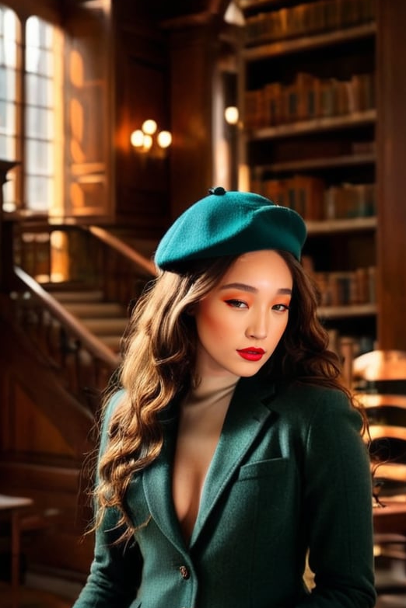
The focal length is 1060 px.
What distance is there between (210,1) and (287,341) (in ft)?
27.4

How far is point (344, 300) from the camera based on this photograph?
25.7 feet

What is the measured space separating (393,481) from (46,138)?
15.3 feet

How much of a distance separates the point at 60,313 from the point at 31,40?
353 cm

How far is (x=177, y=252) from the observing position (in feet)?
5.65

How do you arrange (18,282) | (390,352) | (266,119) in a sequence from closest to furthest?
(390,352)
(18,282)
(266,119)

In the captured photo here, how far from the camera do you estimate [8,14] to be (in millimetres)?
8906

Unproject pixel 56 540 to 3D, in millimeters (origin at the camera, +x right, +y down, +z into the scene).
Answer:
(-874, 1414, 6286)

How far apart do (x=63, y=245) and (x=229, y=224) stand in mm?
7692

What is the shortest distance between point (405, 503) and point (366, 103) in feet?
12.0

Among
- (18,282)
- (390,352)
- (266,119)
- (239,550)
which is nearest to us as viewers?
(239,550)

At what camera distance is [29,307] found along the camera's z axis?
22.9 ft

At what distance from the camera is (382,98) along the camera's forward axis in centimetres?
660

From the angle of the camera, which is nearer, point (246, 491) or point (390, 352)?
point (246, 491)

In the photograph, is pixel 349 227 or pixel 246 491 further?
pixel 349 227

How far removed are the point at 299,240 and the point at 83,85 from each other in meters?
8.10

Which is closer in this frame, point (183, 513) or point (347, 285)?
point (183, 513)

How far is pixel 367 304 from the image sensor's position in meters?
7.70

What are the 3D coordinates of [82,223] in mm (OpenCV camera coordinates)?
(-1065, -712, 9370)

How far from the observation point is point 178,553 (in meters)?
1.67

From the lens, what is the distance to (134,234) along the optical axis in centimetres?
960

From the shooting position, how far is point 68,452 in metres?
6.55

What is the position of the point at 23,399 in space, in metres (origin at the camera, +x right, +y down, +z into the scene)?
(-1.17, 0.63, 6.92)
